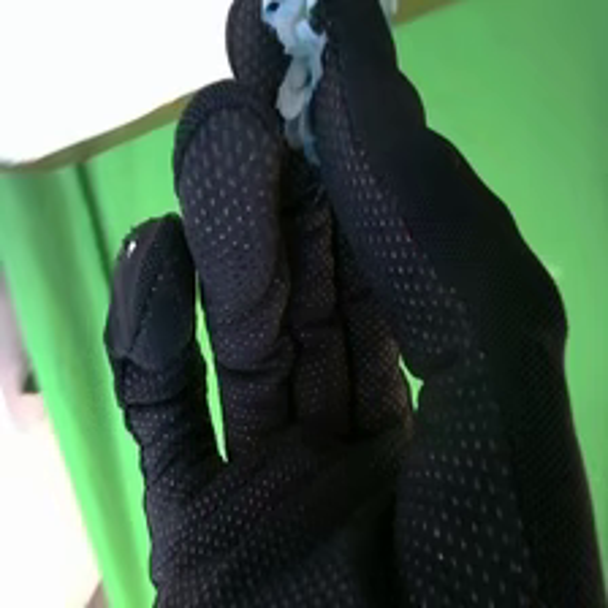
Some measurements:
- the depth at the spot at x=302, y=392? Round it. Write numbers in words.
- Ten centimetres
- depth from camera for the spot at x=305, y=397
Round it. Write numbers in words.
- Ten centimetres
